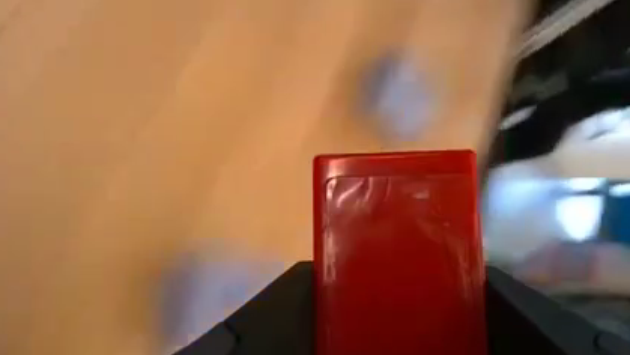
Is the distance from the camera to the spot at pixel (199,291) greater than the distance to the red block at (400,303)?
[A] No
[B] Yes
[B] Yes
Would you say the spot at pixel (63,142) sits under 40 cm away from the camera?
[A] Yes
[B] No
[A] Yes
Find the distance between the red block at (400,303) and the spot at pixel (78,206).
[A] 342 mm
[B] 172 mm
[B] 172 mm
